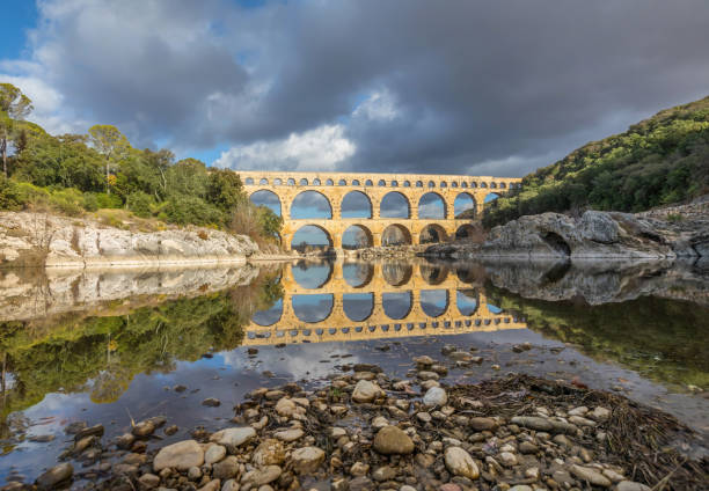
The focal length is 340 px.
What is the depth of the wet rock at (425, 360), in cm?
342.4
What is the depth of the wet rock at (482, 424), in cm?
209.4
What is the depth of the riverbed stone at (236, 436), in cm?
201.2
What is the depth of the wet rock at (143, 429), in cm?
208.6
